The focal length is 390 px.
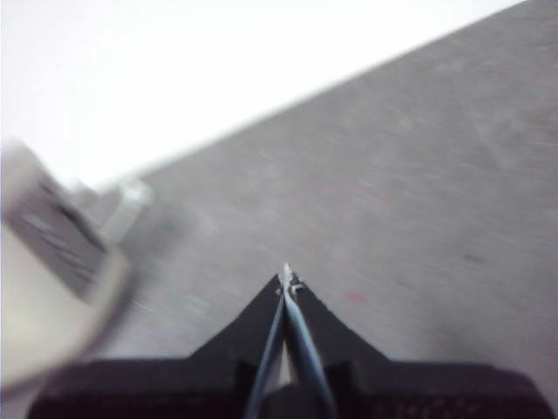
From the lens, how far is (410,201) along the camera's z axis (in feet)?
1.21

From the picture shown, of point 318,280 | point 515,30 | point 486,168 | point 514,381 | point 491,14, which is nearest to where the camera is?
point 514,381

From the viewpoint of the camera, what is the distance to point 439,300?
0.881 ft

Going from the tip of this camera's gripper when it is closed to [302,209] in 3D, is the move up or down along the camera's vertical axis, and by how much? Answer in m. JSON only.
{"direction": "up", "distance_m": 0.028}

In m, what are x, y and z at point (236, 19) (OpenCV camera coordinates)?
(-0.087, -0.334, 0.700)

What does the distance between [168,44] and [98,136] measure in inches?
9.42

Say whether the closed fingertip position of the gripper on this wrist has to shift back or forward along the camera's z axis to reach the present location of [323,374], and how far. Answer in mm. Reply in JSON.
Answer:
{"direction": "back", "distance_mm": 50}

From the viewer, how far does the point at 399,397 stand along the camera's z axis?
0.173 feet

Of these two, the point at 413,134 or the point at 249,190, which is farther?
the point at 249,190

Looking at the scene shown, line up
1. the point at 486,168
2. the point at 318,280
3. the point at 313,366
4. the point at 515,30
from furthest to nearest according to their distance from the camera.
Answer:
the point at 515,30, the point at 486,168, the point at 318,280, the point at 313,366

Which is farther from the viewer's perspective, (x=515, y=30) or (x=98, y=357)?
(x=515, y=30)

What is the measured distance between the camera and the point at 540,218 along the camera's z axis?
289 millimetres

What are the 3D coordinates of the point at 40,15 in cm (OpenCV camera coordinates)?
(-43.0, -33.9, 68.8)

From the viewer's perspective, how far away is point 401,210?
36.2cm

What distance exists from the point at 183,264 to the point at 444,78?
442 millimetres

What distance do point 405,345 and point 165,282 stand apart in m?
0.27

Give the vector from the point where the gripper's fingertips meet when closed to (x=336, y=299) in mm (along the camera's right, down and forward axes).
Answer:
(38, 42, 185)

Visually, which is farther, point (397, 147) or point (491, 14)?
point (491, 14)

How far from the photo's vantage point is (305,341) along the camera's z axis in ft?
0.29

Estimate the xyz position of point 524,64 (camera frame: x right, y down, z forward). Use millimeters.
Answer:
(302, -183, 500)

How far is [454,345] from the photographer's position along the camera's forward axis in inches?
9.44

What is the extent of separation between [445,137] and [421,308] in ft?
0.78

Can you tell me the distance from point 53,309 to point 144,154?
0.51 m

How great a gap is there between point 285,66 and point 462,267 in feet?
1.86

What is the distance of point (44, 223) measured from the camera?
365 mm

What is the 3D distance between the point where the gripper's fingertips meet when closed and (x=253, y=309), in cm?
2.4

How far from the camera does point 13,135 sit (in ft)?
2.59
